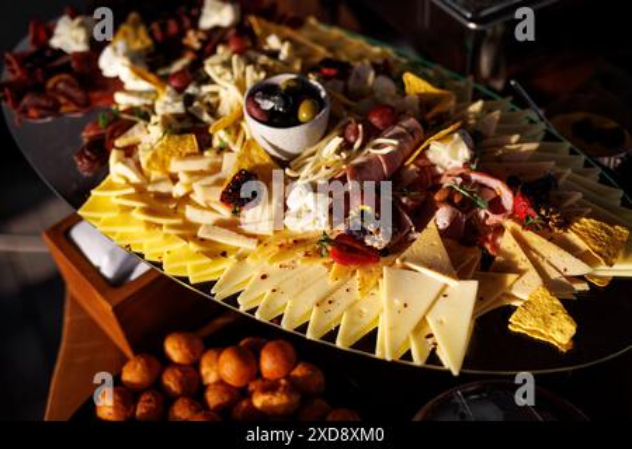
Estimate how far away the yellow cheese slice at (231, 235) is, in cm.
53.5
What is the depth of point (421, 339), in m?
0.466
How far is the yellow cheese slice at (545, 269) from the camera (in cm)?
49.2
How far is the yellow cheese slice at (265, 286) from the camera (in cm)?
50.9
